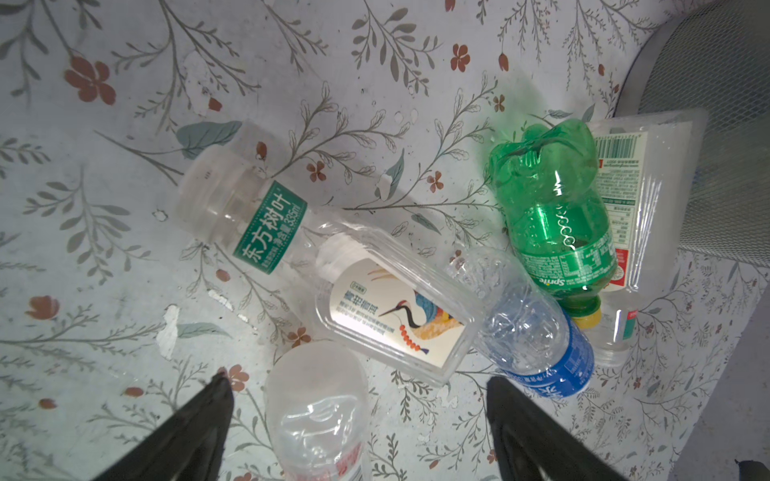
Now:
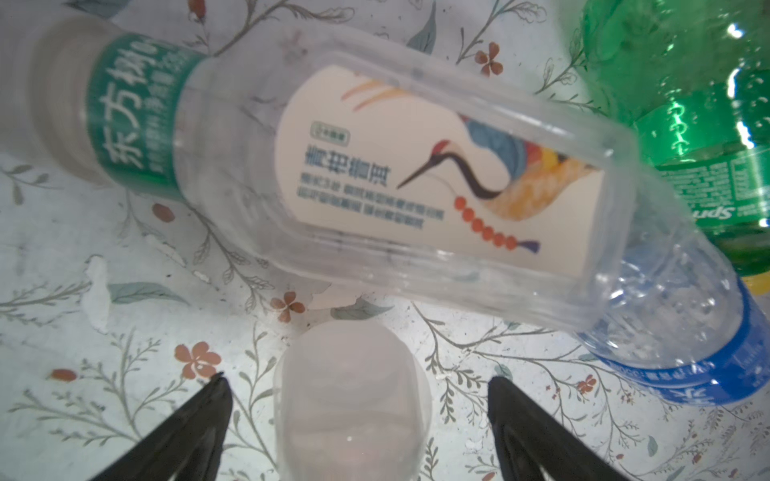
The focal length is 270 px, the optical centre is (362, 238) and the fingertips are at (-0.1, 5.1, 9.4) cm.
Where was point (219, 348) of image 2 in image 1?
[248, 369]
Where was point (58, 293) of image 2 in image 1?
[141, 331]
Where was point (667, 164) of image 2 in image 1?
[532, 252]
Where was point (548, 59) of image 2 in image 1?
[470, 180]
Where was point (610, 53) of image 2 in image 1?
[506, 178]
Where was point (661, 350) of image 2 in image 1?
[527, 364]
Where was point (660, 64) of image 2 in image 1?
[531, 191]
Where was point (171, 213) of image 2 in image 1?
[228, 275]
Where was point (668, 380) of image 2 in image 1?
[535, 382]
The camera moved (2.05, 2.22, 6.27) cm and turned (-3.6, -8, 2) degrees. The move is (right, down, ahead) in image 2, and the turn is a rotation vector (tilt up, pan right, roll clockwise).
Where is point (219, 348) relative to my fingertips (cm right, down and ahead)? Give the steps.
In image 1: (248, 369)
Lens distortion: small
Corrected for the turn = (248, 369) rotated by (3.6, 8, -2) degrees = (297, 346)
Shift in x = 297 - 219 = 78 px
Pixels from centre = 297 - 362 = -65 px
Depth = (focal length × move right - pixels from centre × move ahead) / shift = (270 × 2.05 - (-65) × 6.27) / 78 = (553.5 - (-407.55)) / 78 = 961.05 / 78 = 12.3 cm
Right of the camera ≈ -6.5 cm
Down from the camera ≈ 4.7 cm
Offset = (right, down, depth) - fingertips = (-6.5, 4.7, 12.3) - (-0.1, 5.1, 9.4) = (-6.4, -0.4, 2.9) cm
Between the fingers? no
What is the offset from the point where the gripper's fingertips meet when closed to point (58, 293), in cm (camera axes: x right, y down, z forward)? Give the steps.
In image 1: (141, 331)
Lens distortion: small
Corrected for the turn = (141, 331) rotated by (3.6, 8, -2) degrees = (204, 311)
Shift in x = 204 - 58 = 146 px
Pixels from centre = 204 - 362 = -158 px
Depth = (focal length × move right - pixels from centre × move ahead) / shift = (270 × 2.05 - (-158) × 6.27) / 146 = (553.5 - (-990.66)) / 146 = 1544.16 / 146 = 10.6 cm
Right of the camera ≈ -12.0 cm
Down from the camera ≈ 2.0 cm
Offset = (right, down, depth) - fingertips = (-12.0, 2.0, 10.6) - (-0.1, 5.1, 9.4) = (-11.9, -3.1, 1.2) cm
Between the fingers? no
